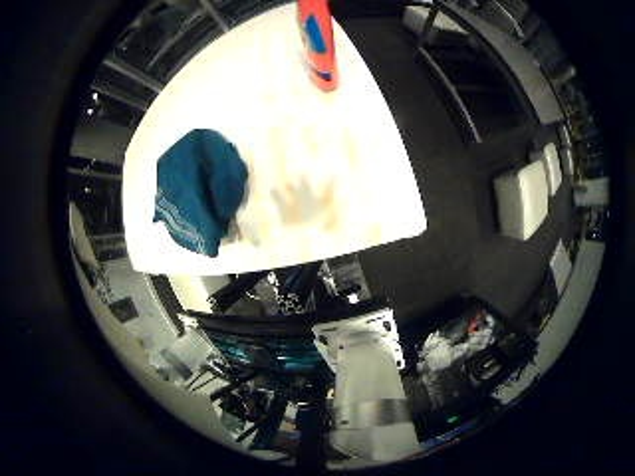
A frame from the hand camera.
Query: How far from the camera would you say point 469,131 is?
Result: Roughly 31.4 inches from the viewpoint.
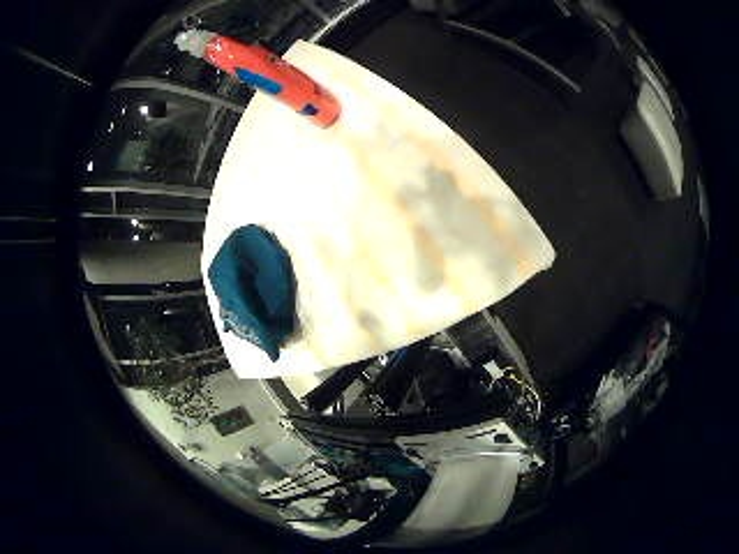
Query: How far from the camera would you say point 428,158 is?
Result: Roughly 6.9 inches from the viewpoint.
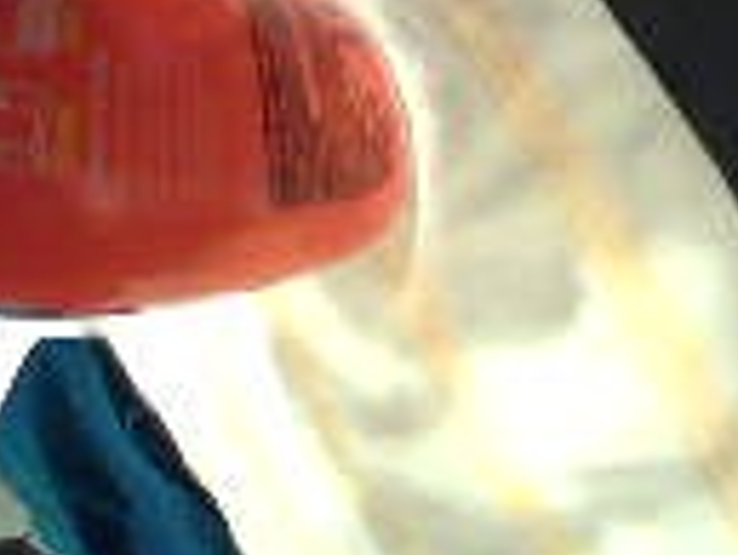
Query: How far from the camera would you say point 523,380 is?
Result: Roughly 5.3 inches from the viewpoint.
